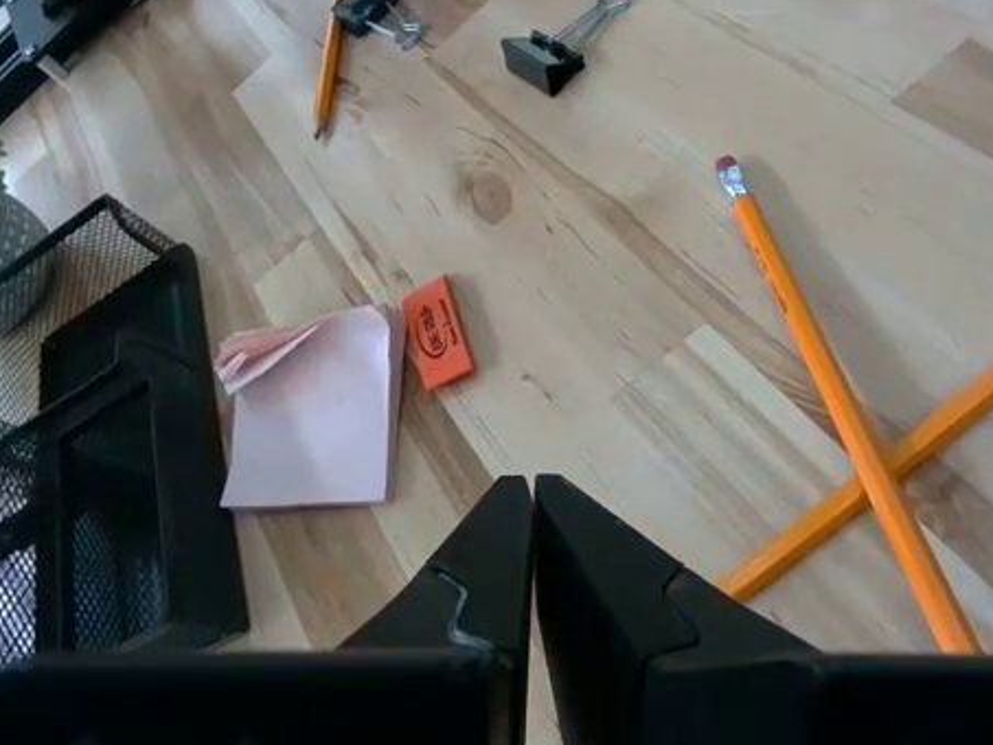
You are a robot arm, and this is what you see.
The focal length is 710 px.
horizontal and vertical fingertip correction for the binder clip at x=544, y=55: Right: 0.7 inches / up: 3.4 inches
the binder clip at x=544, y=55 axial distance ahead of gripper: 9.1 inches
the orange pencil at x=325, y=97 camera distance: 14.5 inches
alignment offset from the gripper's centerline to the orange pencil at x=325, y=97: Left: 3.6 inches / up: 2.9 inches
